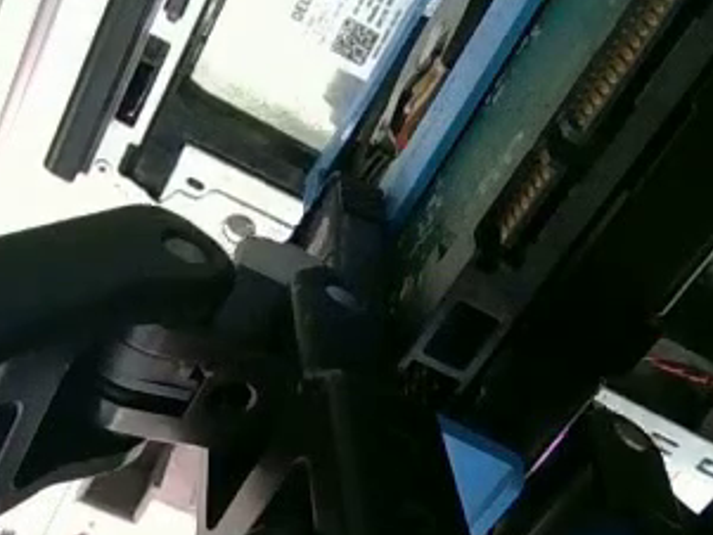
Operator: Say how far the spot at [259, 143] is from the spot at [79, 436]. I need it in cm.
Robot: 18 centimeters
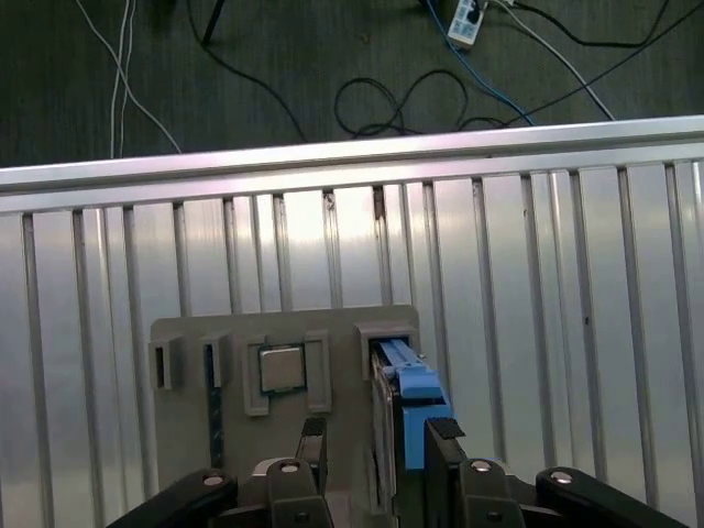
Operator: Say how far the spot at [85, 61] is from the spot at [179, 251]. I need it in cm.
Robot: 118 centimeters
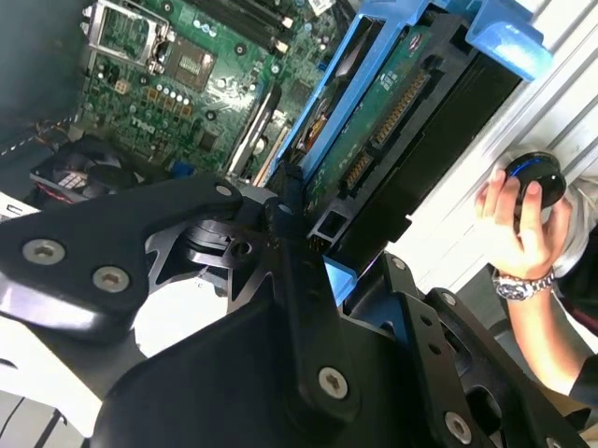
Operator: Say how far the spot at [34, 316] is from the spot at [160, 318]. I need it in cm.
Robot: 57 centimeters
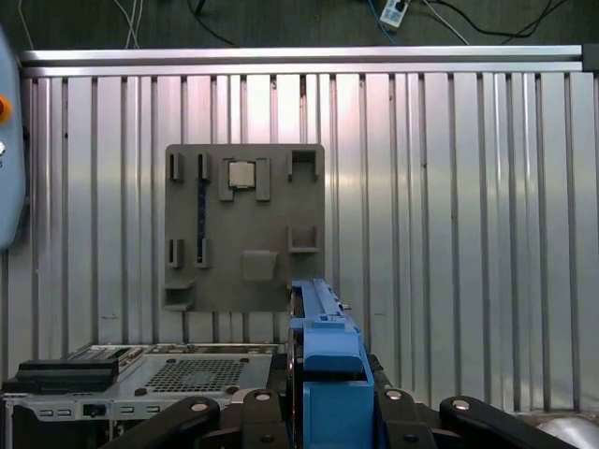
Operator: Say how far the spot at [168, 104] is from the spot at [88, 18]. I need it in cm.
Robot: 121 centimeters
